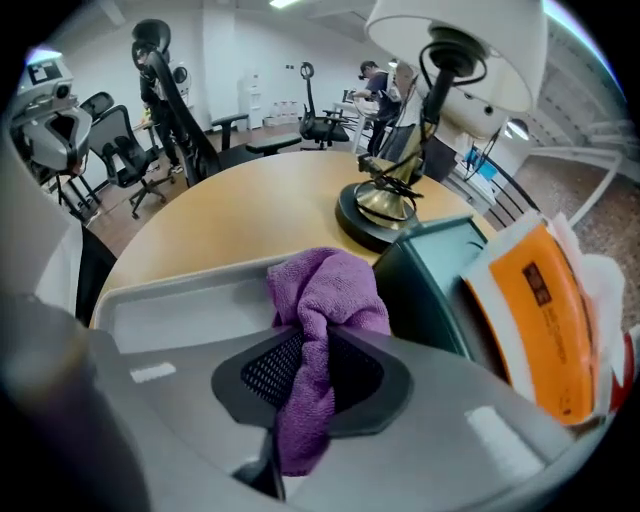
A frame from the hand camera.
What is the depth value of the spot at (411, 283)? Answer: ~4.1 inches
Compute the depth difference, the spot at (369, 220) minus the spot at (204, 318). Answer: ~3.2 inches
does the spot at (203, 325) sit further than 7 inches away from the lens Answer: no
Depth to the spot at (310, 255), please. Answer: ~4.8 inches
